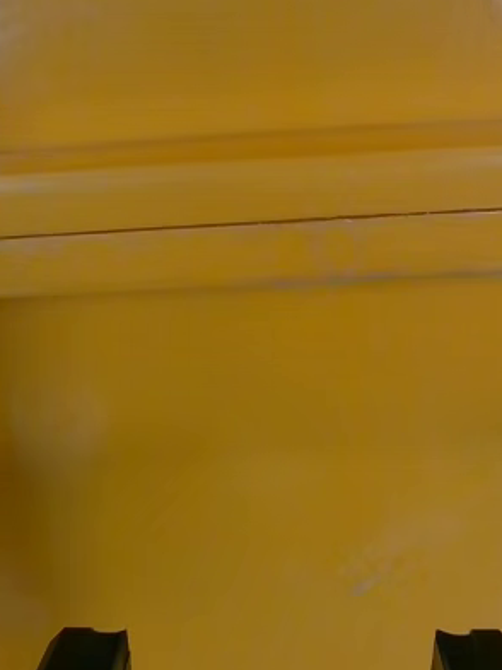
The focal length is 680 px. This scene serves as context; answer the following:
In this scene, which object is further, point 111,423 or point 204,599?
point 204,599

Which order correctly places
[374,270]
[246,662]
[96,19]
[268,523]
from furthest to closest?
[246,662]
[268,523]
[96,19]
[374,270]

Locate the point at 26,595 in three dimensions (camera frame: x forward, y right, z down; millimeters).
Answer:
(283, -92, 107)

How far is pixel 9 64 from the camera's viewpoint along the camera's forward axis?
0.220m

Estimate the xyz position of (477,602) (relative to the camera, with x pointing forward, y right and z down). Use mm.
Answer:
(270, 92, 109)

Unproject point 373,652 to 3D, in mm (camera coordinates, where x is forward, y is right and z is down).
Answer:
(281, 51, 133)

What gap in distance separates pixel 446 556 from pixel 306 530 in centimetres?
5.7

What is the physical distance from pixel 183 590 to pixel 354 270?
171 millimetres

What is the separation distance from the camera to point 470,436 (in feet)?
0.815

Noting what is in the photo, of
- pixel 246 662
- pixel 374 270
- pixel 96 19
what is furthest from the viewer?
pixel 246 662

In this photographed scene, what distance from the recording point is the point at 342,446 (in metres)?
0.253

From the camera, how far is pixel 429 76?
21.1cm

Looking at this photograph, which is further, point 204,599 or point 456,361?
point 204,599

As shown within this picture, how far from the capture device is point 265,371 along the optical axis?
24.6 cm

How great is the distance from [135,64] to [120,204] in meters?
0.074

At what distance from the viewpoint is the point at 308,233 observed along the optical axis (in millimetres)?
166

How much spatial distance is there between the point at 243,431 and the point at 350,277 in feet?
0.338

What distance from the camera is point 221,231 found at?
6.59 inches

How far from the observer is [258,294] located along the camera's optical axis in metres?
0.237

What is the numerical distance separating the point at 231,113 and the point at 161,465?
132 mm

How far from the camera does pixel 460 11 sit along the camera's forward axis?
0.204m

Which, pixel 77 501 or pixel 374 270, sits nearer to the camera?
pixel 374 270

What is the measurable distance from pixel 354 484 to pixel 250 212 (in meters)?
0.133
